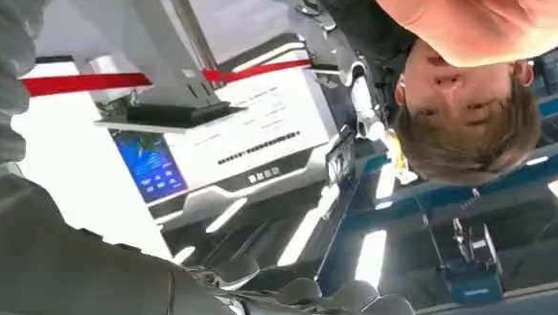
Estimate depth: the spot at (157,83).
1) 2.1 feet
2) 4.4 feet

2) 4.4 feet

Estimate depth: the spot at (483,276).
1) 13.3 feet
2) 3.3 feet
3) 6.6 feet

3) 6.6 feet

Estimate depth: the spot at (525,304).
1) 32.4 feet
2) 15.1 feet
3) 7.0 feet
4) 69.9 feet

3) 7.0 feet

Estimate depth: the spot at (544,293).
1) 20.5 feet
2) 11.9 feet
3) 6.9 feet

3) 6.9 feet

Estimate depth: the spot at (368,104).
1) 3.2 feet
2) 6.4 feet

2) 6.4 feet

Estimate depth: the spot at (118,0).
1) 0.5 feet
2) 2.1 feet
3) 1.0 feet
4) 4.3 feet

4) 4.3 feet

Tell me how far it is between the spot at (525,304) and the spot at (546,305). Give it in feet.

0.3 feet

